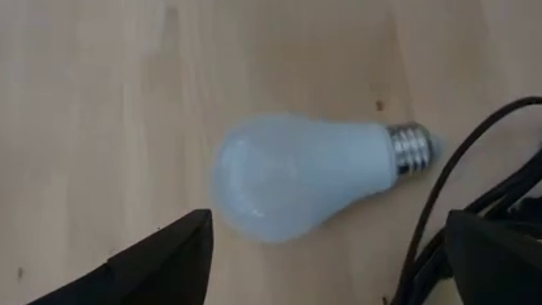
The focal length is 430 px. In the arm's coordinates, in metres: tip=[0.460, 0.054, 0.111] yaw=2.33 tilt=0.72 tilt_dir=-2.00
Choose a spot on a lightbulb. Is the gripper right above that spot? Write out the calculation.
Lightbulb: at (305, 174)
Spot straight below the gripper: (382, 256)
Offset right in the picture ≈ -0.027 m
Offset up in the picture ≈ 0.035 m
Picture right, in the arm's axes = (cos(yaw), sin(yaw)) = (cos(2.33), sin(2.33)) = (-0.688, 0.725)
Picture up, in the arm's axes = (-sin(yaw), cos(yaw)) = (-0.725, -0.688)
Move = offset right · picture right + offset up · picture up = -0.027 · (-0.688, 0.725) + 0.035 · (-0.725, -0.688) = (-0.007, -0.044) m
Goal = tip + move = (0.460, 0.054) + (-0.007, -0.044) = (0.453, 0.010) m
Distance to move = √((-0.007)² + (-0.044)²) = 0.045 m
Lined up (within 0.02 m)? 0.045 ≥ 0.02, so no
